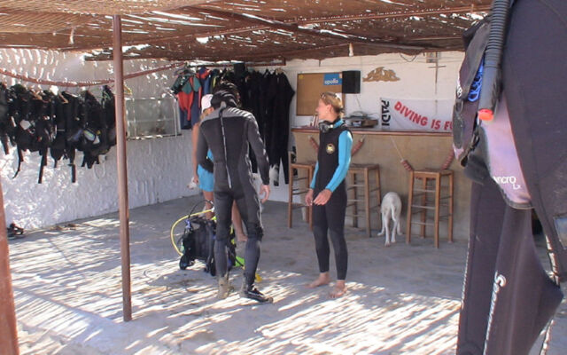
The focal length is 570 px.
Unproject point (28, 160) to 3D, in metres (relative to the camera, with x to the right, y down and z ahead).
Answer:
(-3.39, -0.23, 7.52)

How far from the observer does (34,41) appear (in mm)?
6188

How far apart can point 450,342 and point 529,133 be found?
2.76m

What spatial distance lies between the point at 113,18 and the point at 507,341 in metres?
3.30

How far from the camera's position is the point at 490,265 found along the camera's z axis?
1.67m

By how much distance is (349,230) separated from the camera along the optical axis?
7.39 m

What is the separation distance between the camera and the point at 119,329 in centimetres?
407

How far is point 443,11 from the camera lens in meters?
4.19

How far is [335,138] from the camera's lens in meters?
4.69

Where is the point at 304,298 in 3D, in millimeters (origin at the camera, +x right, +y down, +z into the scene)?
(174, 1010, 4719)

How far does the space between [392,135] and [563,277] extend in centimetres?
570

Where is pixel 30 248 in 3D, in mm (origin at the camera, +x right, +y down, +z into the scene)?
(-2944, 830, 6578)

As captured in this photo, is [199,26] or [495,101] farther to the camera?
[199,26]

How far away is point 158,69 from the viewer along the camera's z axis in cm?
820

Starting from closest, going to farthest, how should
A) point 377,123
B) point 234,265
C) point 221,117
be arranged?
1. point 221,117
2. point 234,265
3. point 377,123

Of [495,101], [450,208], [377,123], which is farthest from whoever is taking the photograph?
[377,123]

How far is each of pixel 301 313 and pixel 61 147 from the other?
15.2ft

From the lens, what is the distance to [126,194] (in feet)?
13.3

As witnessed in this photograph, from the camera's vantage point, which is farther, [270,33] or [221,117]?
[270,33]

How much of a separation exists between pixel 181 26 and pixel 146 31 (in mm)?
516

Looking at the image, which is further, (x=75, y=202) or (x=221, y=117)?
(x=75, y=202)

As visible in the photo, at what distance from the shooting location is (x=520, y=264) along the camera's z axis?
1.51 metres

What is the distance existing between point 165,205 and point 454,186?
472 centimetres
